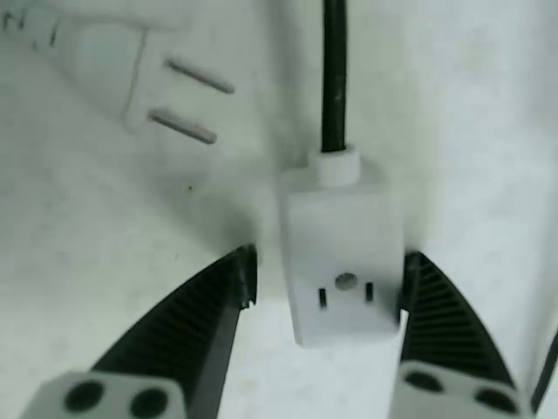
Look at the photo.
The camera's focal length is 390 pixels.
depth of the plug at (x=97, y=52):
85 millimeters
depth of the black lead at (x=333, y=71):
81 millimeters
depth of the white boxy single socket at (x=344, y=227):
92 millimeters
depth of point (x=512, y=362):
140 millimeters
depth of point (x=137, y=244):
119 millimeters
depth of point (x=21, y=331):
139 millimeters
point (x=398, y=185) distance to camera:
108 millimeters
